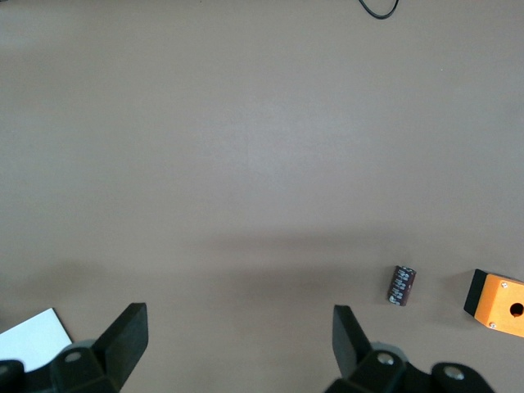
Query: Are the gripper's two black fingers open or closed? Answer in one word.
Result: open
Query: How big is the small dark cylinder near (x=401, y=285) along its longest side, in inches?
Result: I make the small dark cylinder near (x=401, y=285) about 2.6 inches.
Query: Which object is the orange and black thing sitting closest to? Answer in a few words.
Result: the small dark cylinder
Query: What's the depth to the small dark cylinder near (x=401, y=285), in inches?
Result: The camera is 20.6 inches from the small dark cylinder near (x=401, y=285).
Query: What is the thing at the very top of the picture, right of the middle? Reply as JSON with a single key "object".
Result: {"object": "thin black curved cable or cord"}
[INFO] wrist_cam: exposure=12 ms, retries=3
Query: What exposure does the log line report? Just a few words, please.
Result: 12 ms
